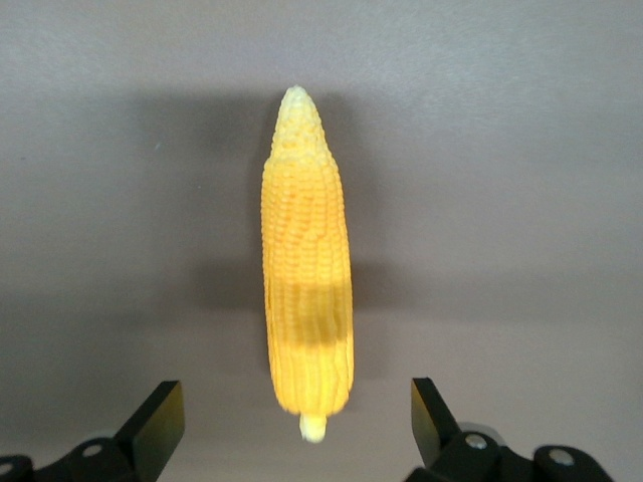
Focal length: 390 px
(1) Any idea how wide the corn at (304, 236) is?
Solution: 4.5 cm
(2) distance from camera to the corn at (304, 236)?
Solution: 18.7 cm
